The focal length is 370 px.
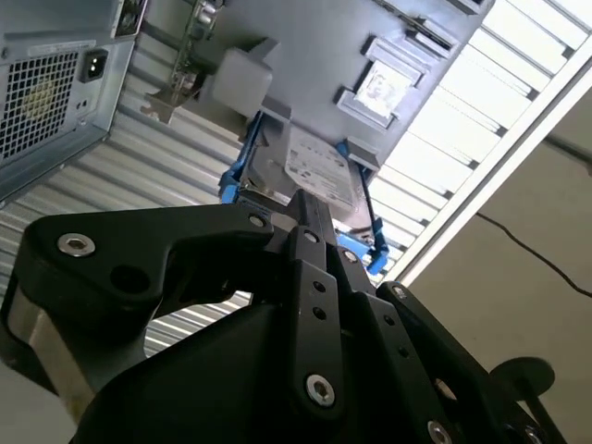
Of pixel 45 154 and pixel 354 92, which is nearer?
pixel 45 154

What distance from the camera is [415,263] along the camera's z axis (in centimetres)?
43.7

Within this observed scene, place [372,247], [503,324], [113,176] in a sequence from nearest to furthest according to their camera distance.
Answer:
[372,247] < [113,176] < [503,324]

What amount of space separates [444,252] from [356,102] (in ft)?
3.991

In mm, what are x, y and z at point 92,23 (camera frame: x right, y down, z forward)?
(-132, -129, 235)

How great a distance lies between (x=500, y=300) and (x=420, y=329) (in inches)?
66.17

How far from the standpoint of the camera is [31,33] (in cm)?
18.6

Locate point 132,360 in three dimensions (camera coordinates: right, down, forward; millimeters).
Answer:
(-30, 26, 67)

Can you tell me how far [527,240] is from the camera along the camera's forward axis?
1.372 meters

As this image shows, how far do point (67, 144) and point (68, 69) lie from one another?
65 mm

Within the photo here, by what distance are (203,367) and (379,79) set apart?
30.3cm

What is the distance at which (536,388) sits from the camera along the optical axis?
1807mm

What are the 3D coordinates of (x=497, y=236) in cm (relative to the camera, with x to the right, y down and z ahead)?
(75.9, 5.6, 136.7)

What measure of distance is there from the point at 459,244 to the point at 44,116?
139.1cm

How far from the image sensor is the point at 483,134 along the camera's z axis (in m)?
0.356

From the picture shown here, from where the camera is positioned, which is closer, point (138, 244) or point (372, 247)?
point (138, 244)

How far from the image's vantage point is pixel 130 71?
0.332 m

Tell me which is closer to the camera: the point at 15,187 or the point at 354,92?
the point at 15,187

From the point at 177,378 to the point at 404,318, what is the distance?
70 millimetres

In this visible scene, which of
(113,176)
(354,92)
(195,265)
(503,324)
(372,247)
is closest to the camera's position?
(195,265)

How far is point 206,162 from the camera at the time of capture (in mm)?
377

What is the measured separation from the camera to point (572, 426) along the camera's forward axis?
201.2cm

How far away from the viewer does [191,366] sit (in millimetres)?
64
